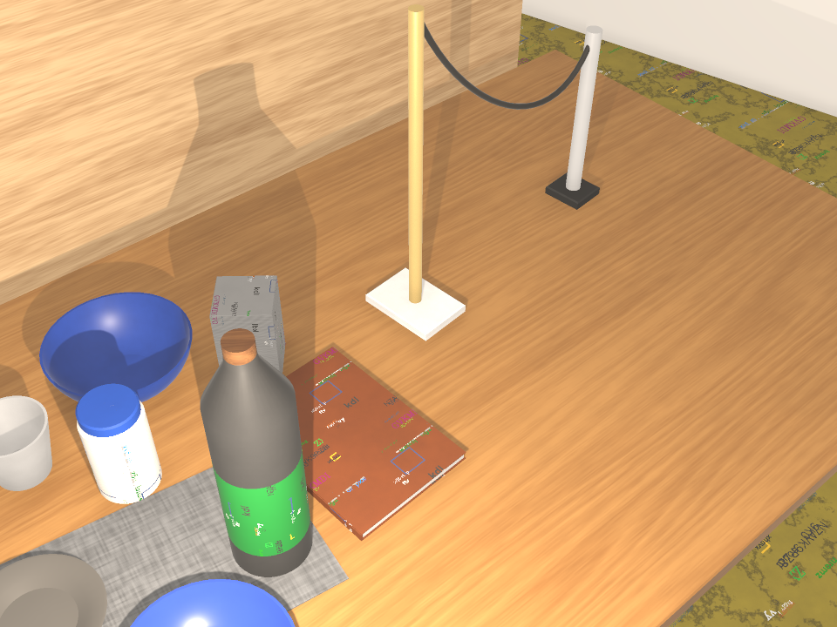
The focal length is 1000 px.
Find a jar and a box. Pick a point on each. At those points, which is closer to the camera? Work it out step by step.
Jar: at (119, 443), depth ≈ 104.7 cm
Box: at (249, 313), depth ≈ 117.5 cm
Compare the depths: 104.7 < 117.5
Closer to the camera: jar
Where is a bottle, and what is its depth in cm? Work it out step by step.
Location: (257, 459)
Edge pixels: (211, 462), (300, 442)
Span in pixels = √((300 − 211)² + (462 − 442)²) = 91 px
Actual span ≈ 8.4 cm
Distance = focal length × actual span / span in pixels = 1000 × 8.4 / 91 = 92.3 cm
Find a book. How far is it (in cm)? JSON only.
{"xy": [364, 444], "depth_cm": 117.2}
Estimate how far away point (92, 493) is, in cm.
113.5
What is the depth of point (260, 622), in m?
0.997
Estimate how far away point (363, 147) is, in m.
1.634
